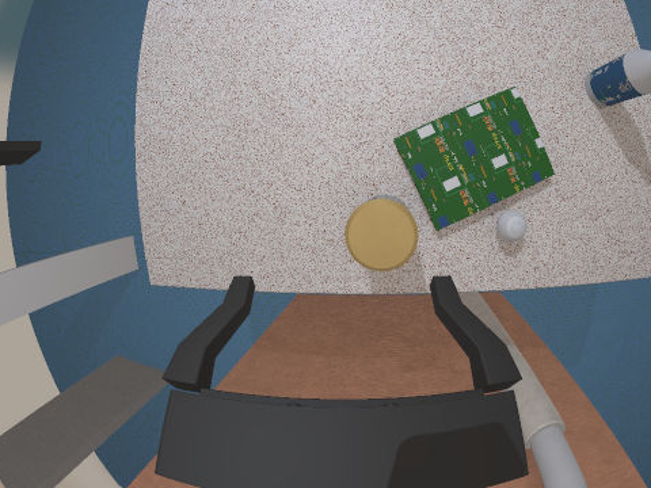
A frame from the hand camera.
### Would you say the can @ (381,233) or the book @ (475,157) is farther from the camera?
The book.

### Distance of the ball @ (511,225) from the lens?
298 mm.

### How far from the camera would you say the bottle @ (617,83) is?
192 mm.

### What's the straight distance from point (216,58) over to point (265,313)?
1235 mm.

